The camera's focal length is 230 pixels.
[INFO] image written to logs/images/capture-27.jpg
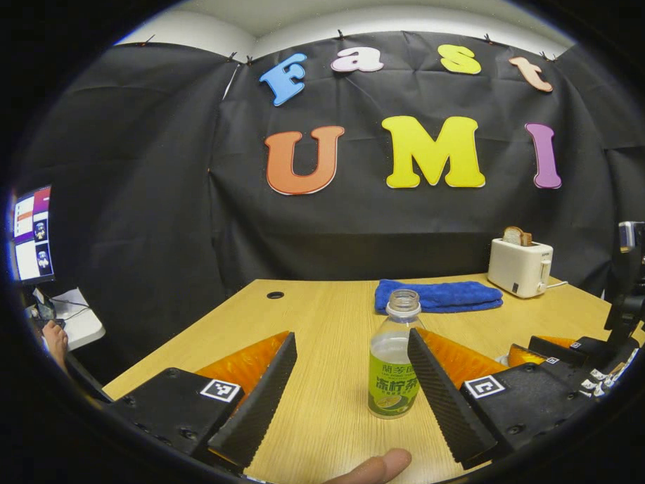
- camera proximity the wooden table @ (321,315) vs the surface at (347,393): the surface at (347,393)
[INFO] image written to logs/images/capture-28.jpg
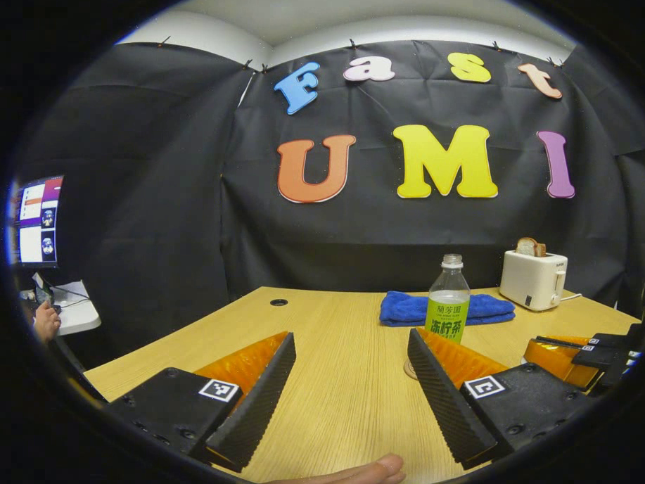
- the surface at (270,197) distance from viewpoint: 30.1 in
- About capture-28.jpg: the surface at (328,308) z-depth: 21.0 in
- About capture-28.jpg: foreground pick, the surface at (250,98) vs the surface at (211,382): the surface at (211,382)
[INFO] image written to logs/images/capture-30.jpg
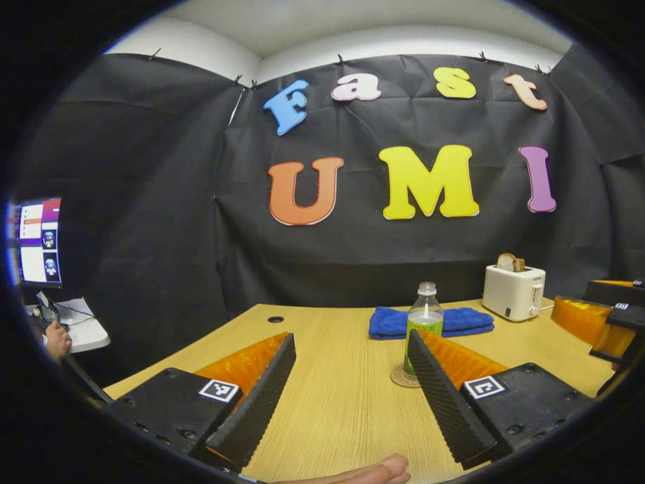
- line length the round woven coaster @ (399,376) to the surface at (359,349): 5.2 in
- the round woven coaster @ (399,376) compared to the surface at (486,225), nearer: the round woven coaster @ (399,376)
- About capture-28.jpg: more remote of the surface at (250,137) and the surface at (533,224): the surface at (250,137)
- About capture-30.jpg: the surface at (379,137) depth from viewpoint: 28.1 in
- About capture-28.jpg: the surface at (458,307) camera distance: 8.7 in
